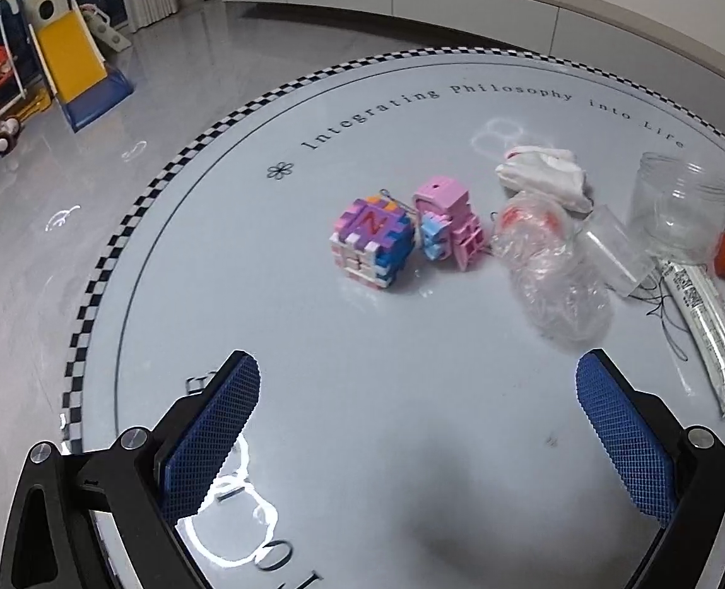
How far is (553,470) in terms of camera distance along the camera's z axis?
174 millimetres

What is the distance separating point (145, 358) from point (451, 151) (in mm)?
296

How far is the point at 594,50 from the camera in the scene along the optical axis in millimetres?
852

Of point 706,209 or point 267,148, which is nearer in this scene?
point 706,209

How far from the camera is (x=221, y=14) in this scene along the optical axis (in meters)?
2.116

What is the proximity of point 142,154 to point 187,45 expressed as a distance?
3.820ft

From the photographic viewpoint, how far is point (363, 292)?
248 millimetres

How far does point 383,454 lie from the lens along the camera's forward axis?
19.1 cm

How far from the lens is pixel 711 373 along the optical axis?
170 mm

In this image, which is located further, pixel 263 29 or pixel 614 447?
pixel 263 29

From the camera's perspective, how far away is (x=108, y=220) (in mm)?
954

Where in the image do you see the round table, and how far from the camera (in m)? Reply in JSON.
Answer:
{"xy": [178, 245], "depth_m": 0.285}

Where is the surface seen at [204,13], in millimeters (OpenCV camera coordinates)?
(-1313, -2063, 2232)

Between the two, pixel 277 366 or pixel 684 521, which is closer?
pixel 684 521

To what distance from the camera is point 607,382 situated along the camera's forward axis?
0.273ft

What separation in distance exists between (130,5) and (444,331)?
3.577 m

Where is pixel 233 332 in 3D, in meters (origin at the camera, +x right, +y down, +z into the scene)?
(-0.082, 0.025, 0.239)

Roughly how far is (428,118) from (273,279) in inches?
8.82
